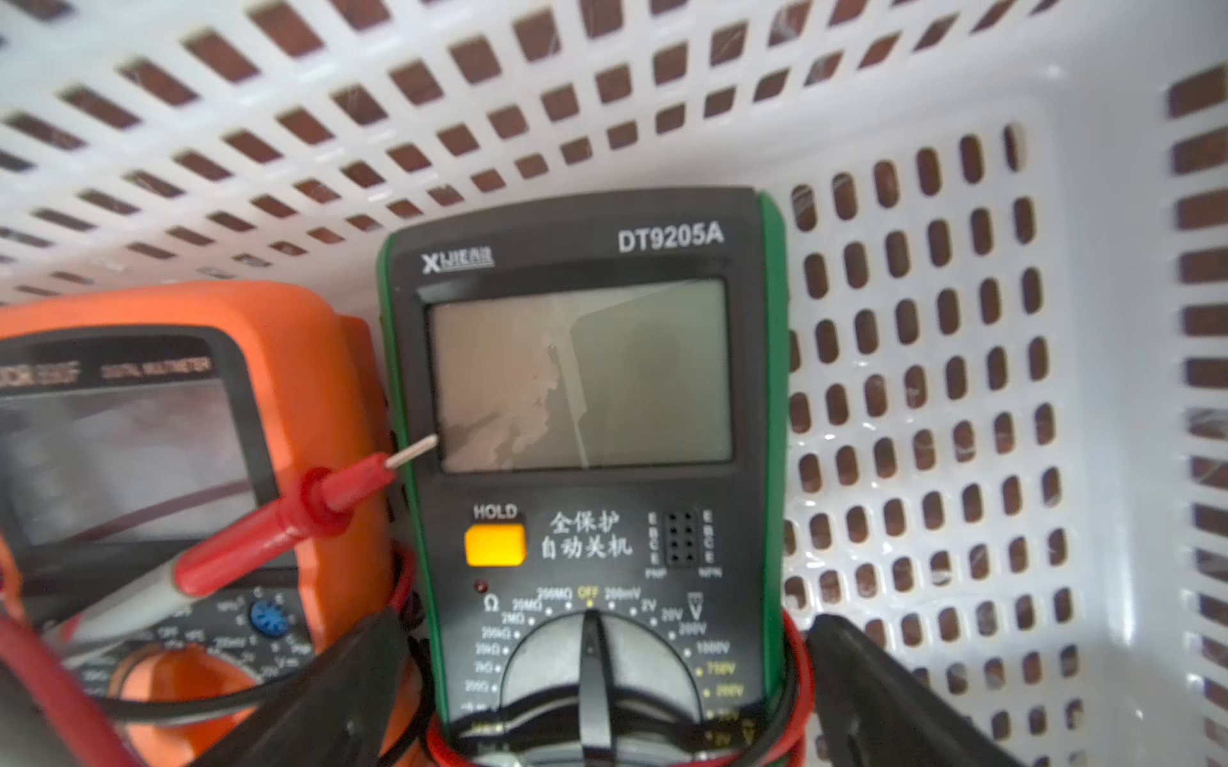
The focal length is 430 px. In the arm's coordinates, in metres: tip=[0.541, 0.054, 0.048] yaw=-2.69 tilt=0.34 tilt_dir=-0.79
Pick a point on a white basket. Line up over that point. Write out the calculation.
White basket: at (1051, 595)
Spot straight below the gripper: (602, 631)
Gap right in the image ≈ 0.119 m
Gap up in the image ≈ -0.006 m (measured parallel to the ground, though from here the point appears above the landing spot)
Image right, in the arm's axes = (cos(yaw), sin(yaw)) = (cos(-2.69), sin(-2.69)) = (-0.900, -0.436)
Image up, in the arm's axes = (-sin(yaw), cos(yaw)) = (0.436, -0.900)
Move = gap right × image right + gap up × image up = 0.119 × (-0.900, -0.436) + (-0.006) × (0.436, -0.900) = (-0.110, -0.046) m
Goal = tip + move = (0.541, 0.054) + (-0.110, -0.046) = (0.431, 0.008) m
Distance to move = √((-0.110)² + (-0.046)²) = 0.119 m
Lined up before the move (within 0.02 m)? 0.119 ≥ 0.02, so no
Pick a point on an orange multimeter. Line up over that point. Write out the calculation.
Orange multimeter: at (176, 395)
Spot straight below the gripper: (602, 631)
Gap right in the image ≈ -0.079 m
Gap up in the image ≈ 0.050 m
Image right, in the arm's axes = (cos(yaw), sin(yaw)) = (cos(-2.69), sin(-2.69)) = (-0.900, -0.436)
Image up, in the arm's axes = (-sin(yaw), cos(yaw)) = (0.436, -0.900)
Move = gap right × image right + gap up × image up = -0.079 × (-0.900, -0.436) + 0.050 × (0.436, -0.900) = (0.093, -0.011) m
Goal = tip + move = (0.541, 0.054) + (0.093, -0.011) = (0.634, 0.043) m
Distance to move = √(0.093² + (-0.011)²) = 0.094 m
Lined up before the move (within 0.02 m)? 0.094 ≥ 0.02, so no
